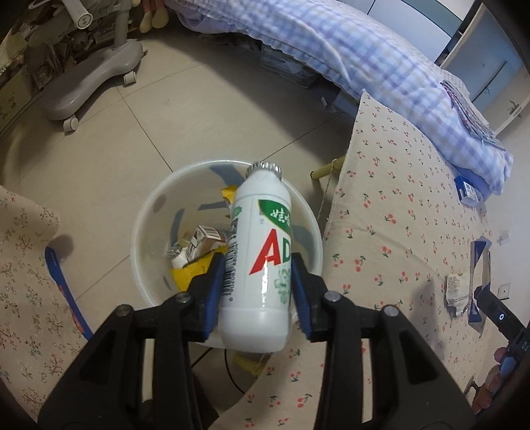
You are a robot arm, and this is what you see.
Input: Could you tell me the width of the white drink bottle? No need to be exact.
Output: 3 cm
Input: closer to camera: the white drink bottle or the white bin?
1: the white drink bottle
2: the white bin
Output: 1: the white drink bottle
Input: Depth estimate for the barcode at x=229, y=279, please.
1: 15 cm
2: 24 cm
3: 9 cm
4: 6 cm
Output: 3: 9 cm
